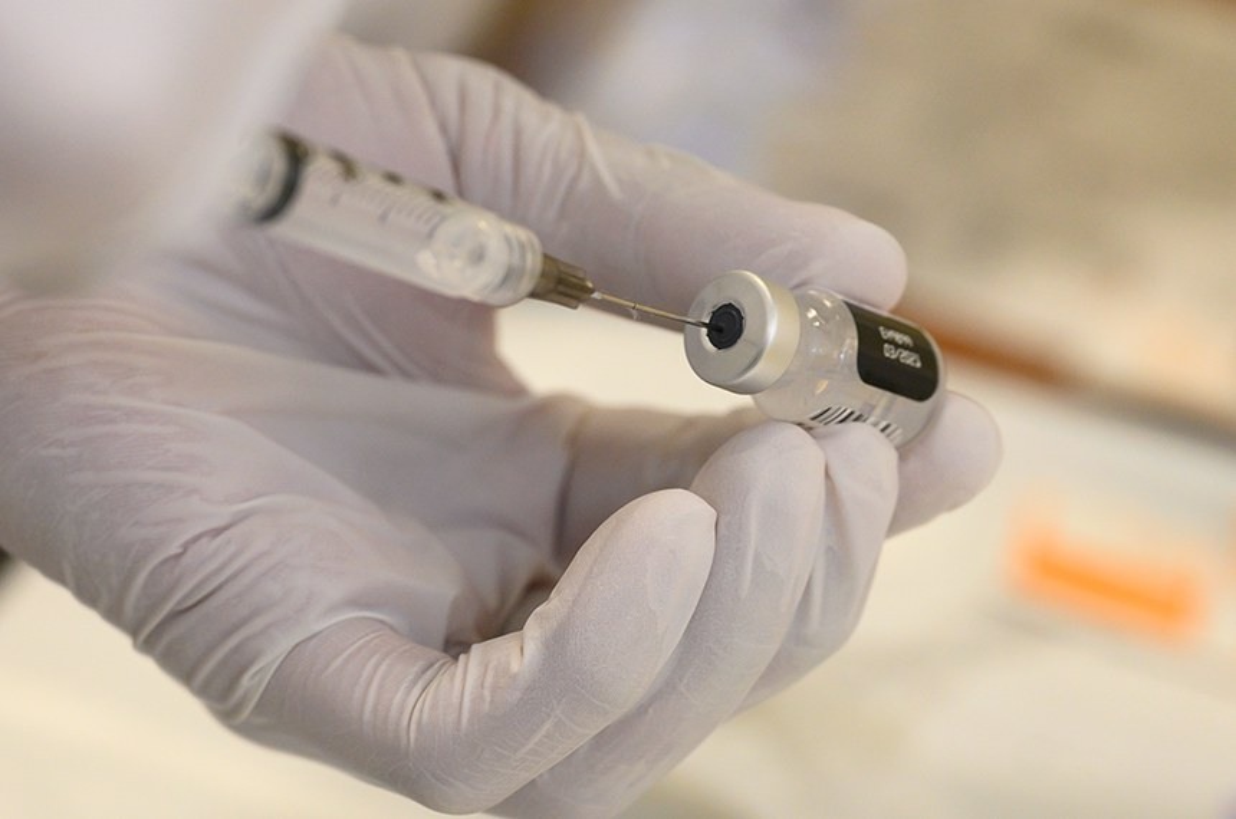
Confirm or deny: the vaccine vial near <814, 357> is wider than 0.03 meters. Answer in JSON.
Answer:
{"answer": false}
How wide is the syringe where the fingers would close on it (metres)? Answer in JSON.
Answer:
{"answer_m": 0.010}
Teleop here, how wide is the vial metal cap so I can set the jaws (metres)? Answer in JSON.
Answer:
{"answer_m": 0.012}
